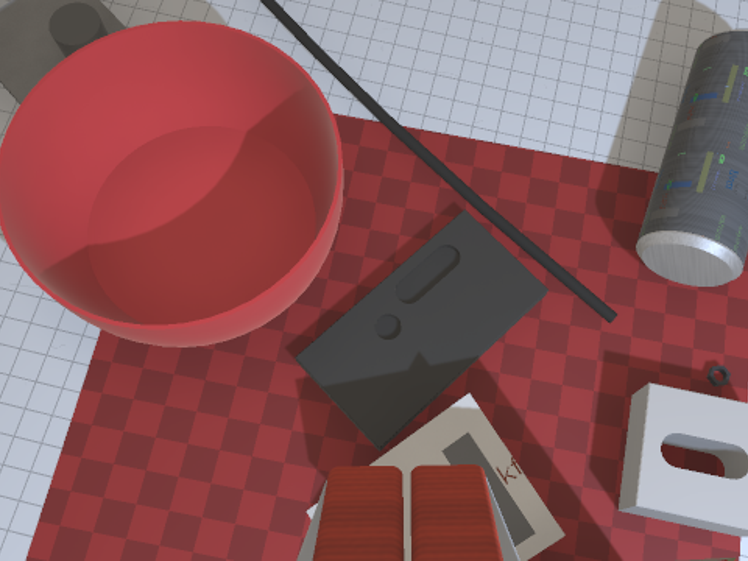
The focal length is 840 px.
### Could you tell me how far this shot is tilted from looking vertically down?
19 degrees

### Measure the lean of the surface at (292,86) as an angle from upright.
4 degrees

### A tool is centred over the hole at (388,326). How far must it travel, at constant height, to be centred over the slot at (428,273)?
1.4 in

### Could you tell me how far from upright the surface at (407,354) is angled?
90 degrees

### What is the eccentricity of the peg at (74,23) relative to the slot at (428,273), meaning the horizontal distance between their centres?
9.3 in

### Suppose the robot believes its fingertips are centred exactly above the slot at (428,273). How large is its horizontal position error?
5.7 in

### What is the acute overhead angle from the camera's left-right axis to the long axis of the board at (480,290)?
43 degrees

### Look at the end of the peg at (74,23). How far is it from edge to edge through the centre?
1.1 in

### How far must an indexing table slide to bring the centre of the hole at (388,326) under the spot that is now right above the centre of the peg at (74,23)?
9.4 in

